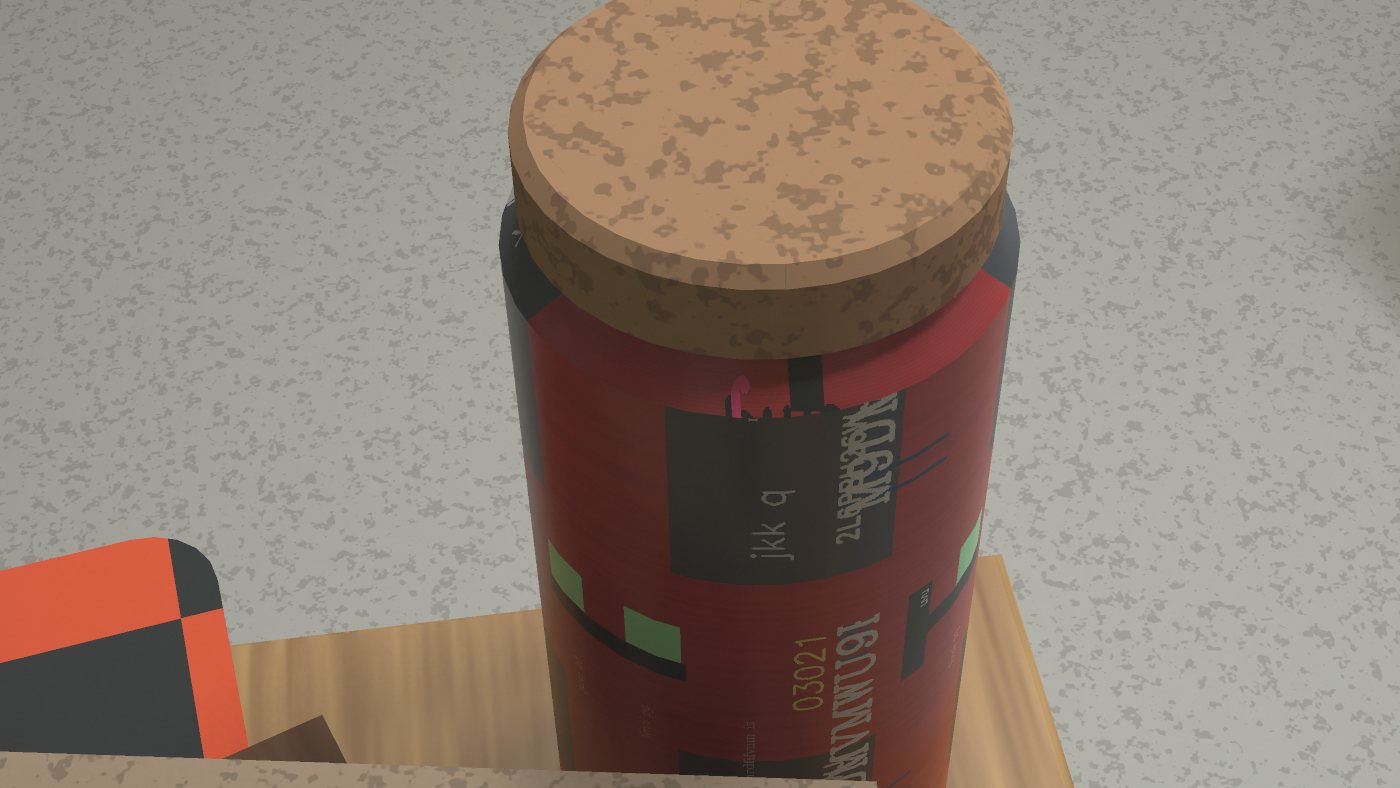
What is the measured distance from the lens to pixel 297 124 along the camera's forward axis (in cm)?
165.9

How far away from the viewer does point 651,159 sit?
0.763ft

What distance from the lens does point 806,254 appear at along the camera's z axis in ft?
0.72

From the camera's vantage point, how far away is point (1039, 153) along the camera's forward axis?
1.62 metres

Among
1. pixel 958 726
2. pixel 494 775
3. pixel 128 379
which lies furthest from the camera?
pixel 128 379

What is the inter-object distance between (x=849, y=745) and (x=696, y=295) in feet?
0.30

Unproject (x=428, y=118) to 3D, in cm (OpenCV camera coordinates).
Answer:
(-22.7, -23.1, 166.2)

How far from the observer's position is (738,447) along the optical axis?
0.23 m

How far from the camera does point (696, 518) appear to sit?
0.807 ft

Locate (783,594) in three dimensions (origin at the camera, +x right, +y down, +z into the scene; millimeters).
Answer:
(11, 26, 255)

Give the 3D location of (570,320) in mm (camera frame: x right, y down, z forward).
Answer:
(-16, -9, 239)

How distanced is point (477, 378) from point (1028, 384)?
0.40 metres

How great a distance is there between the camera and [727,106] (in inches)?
9.42

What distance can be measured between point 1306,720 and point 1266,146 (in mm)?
566

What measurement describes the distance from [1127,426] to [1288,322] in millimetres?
170

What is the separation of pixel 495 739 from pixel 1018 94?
1.39 m

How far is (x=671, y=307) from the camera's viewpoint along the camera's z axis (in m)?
0.23

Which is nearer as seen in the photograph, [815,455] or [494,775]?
[815,455]

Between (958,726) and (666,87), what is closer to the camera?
(666,87)

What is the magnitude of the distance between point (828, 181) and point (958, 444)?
1.66 inches

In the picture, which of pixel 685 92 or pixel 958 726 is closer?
pixel 685 92

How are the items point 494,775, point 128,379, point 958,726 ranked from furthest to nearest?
1. point 128,379
2. point 958,726
3. point 494,775

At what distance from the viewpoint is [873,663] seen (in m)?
0.27
